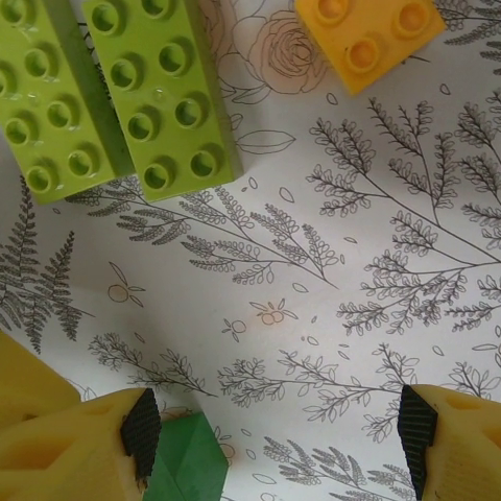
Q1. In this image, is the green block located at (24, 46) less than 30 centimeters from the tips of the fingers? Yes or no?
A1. Yes

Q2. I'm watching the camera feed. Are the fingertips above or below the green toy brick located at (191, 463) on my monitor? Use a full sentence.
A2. The fingertips appear above the green toy brick located at (191, 463) in the image.

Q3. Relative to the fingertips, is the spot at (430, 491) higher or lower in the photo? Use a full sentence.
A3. In the photo, the spot at (430, 491) appears lower than the fingertips.

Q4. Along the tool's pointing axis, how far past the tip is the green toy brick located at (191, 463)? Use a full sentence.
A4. The forward distance from the fingertips along the approach axis to the green toy brick located at (191, 463) is 4.1 centimeters.

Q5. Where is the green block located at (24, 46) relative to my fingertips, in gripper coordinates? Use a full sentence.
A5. The TCP reaches the green block located at (24, 46) after a tool-frame translation of 7.9 centimeters left, 7.6 centimeters up and 7.3 centimeters forward.

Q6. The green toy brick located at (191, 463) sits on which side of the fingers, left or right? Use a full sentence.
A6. The side of the gripper that the green toy brick located at (191, 463) is on is the left.

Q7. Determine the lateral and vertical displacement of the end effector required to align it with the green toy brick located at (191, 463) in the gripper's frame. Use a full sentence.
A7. To center the green toy brick located at (191, 463) on the tool axis, the gripper moves 3.4 centimeters left and 7.4 centimeters down.

